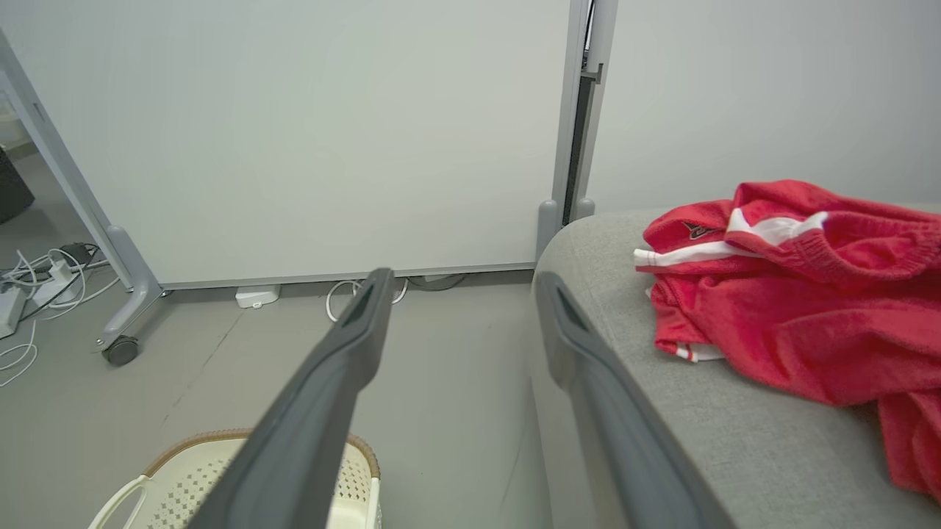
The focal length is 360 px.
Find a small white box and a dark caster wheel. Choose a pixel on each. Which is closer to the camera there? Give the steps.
Small white box: pixel (253, 296), depth ≈ 88.6 cm
Dark caster wheel: pixel (122, 351), depth ≈ 74.5 cm
Depths: 74.5 < 88.6
Answer: dark caster wheel
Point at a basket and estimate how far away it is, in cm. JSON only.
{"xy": [178, 480], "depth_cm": 43.6}
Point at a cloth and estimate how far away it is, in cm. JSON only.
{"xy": [795, 267], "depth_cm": 21.3}
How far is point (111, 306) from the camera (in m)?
0.920
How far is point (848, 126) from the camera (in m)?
0.675
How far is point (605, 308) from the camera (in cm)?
34.6
